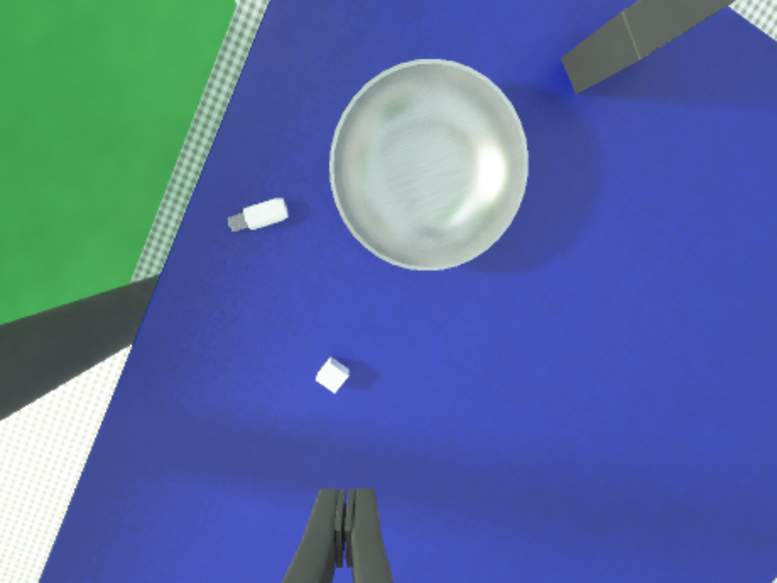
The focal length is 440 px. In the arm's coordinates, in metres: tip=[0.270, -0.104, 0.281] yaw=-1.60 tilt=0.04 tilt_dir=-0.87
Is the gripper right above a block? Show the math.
Block: at (333, 374)
Going straight down, the gripper lands at: (358, 309)
Offset right in the image ≈ -0.022 m
Offset up in the image ≈ -0.055 m
Image right, in the arm's axes = (cos(yaw), sin(yaw)) = (cos(-1.60), sin(-1.60)) = (-0.029, -1.000)
Image up, in the arm's axes = (-sin(yaw), cos(yaw)) = (1.000, -0.029)
Move = offset right × image right + offset up × image up = -0.022 × (-0.029, -1.000) + (-0.055) × (1.000, -0.029) = (-0.054, 0.024) m
Target = tip + move = (0.270, -0.104) + (-0.054, 0.024) = (0.216, -0.080) m
Distance to move = √((-0.054)² + 0.024²) = 0.059 m
Lined up (within 0.02 m)? 0.059 ≥ 0.02, so no
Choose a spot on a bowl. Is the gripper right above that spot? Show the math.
Bowl: at (428, 164)
Going straight down, the gripper lands at: (358, 309)
Offset right in the image ≈ 0.060 m
Offset up in the image ≈ 0.123 m
Image right, in the arm's axes = (cos(yaw), sin(yaw)) = (cos(-1.60), sin(-1.60)) = (-0.029, -1.000)
Image up, in the arm's axes = (-sin(yaw), cos(yaw)) = (1.000, -0.029)
Move = offset right × image right + offset up × image up = 0.060 × (-0.029, -1.000) + 0.123 × (1.000, -0.029) = (0.121, -0.064) m
Target = tip + move = (0.270, -0.104) + (0.121, -0.064) = (0.391, -0.168) m
Distance to move = √(0.121² + (-0.064)²) = 0.137 m
Lined up (within 0.02 m)? 0.137 ≥ 0.02, so no
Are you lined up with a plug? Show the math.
Plug: at (259, 215)
Going straight down, the gripper lands at: (358, 309)
Offset right in the image ≈ -0.077 m
Offset up in the image ≈ 0.083 m
Image right, in the arm's axes = (cos(yaw), sin(yaw)) = (cos(-1.60), sin(-1.60)) = (-0.029, -1.000)
Image up, in the arm's axes = (-sin(yaw), cos(yaw)) = (1.000, -0.029)
Move = offset right × image right + offset up × image up = -0.077 × (-0.029, -1.000) + 0.083 × (1.000, -0.029) = (0.085, 0.075) m
Target = tip + move = (0.270, -0.104) + (0.085, 0.075) = (0.355, -0.029) m
Distance to move = √(0.085² + 0.075²) = 0.113 m
Lined up (within 0.02 m)? 0.113 ≥ 0.02, so no
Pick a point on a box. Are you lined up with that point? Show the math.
Box: at (634, 38)
Going straight down, the gripper lands at: (358, 309)
Offset right in the image ≈ 0.176 m
Offset up in the image ≈ 0.188 m
Image right, in the arm's axes = (cos(yaw), sin(yaw)) = (cos(-1.60), sin(-1.60)) = (-0.029, -1.000)
Image up, in the arm's axes = (-sin(yaw), cos(yaw)) = (1.000, -0.029)
Move = offset right × image right + offset up × image up = 0.176 × (-0.029, -1.000) + 0.188 × (1.000, -0.029) = (0.183, -0.181) m
Target = tip + move = (0.270, -0.104) + (0.183, -0.181) = (0.453, -0.285) m
Distance to move = √(0.183² + (-0.181)²) = 0.257 m
Lined up (within 0.02 m)? 0.257 ≥ 0.02, so no
